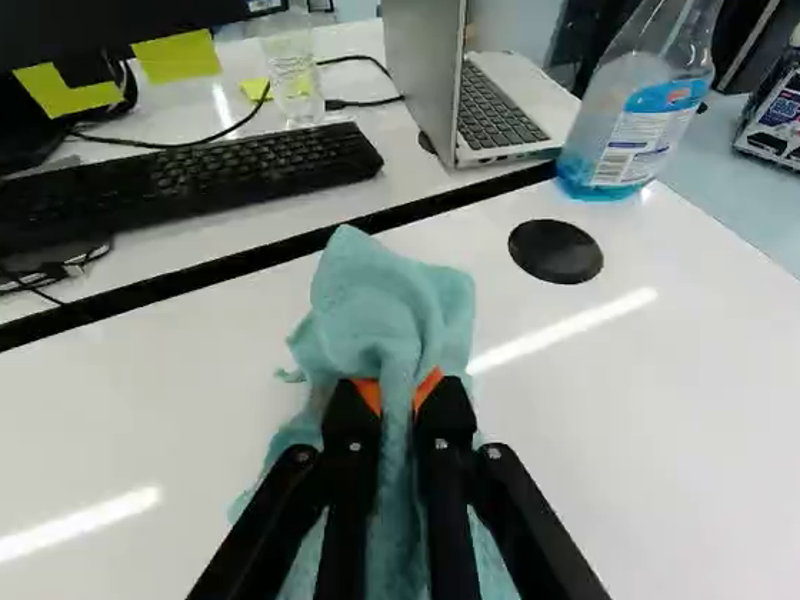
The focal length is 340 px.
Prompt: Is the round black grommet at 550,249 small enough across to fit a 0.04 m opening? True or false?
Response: false

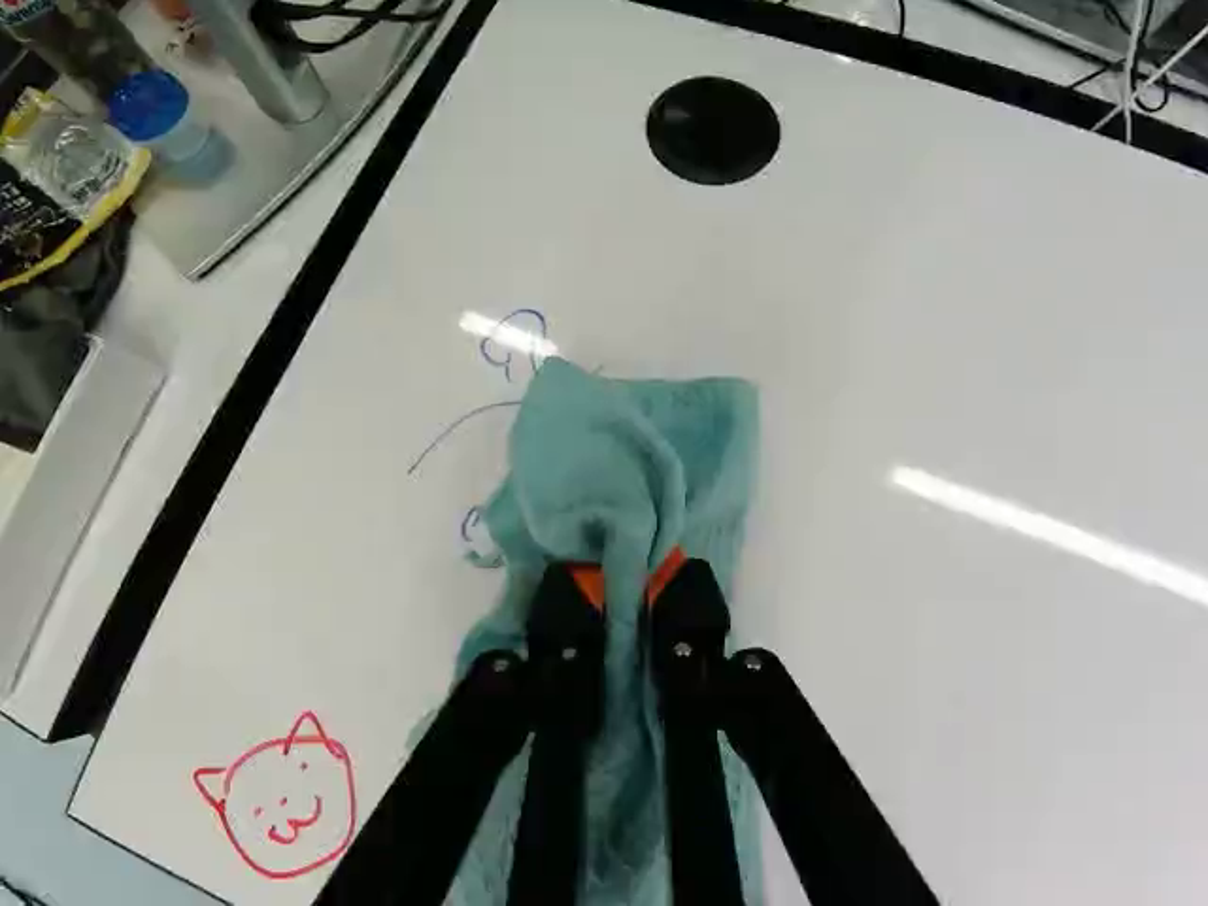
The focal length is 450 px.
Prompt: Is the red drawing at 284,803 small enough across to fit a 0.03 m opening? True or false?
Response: false

